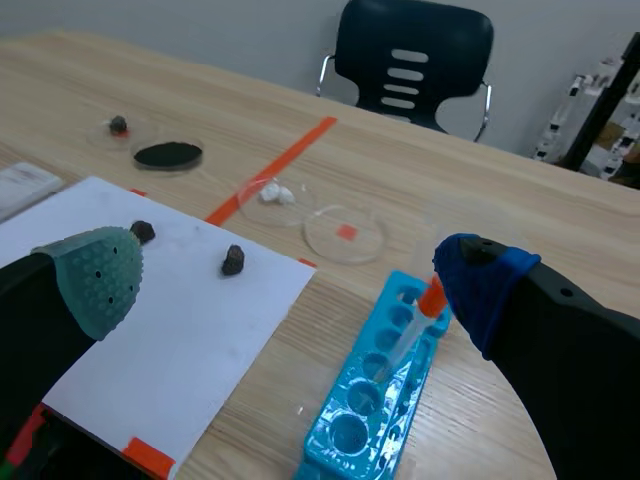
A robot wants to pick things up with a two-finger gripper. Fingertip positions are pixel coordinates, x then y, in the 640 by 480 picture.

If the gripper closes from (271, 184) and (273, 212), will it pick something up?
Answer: Yes

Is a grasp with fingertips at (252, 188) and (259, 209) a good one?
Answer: No

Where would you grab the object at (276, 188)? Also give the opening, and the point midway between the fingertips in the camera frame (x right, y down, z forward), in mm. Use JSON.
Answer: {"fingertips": [[254, 196], [299, 197]], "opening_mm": 53, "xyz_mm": [-57, -47, 458]}

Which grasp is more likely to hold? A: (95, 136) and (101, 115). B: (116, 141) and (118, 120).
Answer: B

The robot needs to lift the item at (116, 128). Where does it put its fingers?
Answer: [[106, 125], [132, 135]]

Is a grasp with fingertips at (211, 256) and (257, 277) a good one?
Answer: Yes

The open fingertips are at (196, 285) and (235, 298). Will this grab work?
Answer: No

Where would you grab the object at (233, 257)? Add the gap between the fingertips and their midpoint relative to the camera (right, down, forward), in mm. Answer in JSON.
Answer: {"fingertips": [[217, 259], [253, 272]], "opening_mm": 38, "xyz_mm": [-86, 26, 369]}

